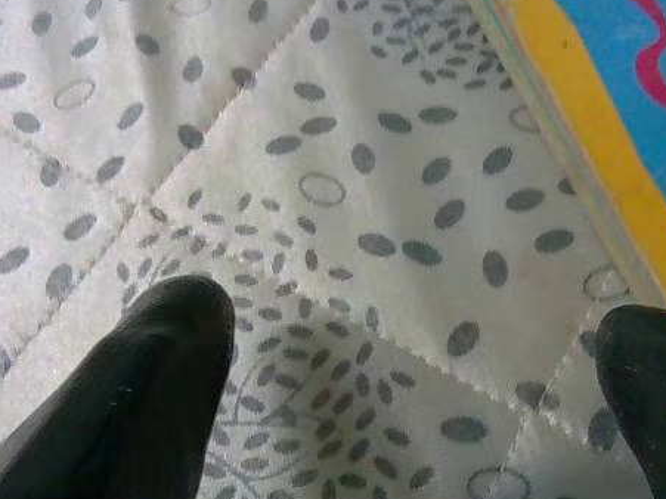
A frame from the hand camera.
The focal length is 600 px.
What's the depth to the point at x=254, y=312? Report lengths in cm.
13.0 cm
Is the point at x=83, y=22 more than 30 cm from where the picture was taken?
no
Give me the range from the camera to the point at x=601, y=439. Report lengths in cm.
10.6 cm
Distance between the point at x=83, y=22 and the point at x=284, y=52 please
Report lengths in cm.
6.0 cm
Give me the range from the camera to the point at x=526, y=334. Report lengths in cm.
11.8 cm
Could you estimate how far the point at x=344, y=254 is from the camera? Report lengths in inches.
5.2 in
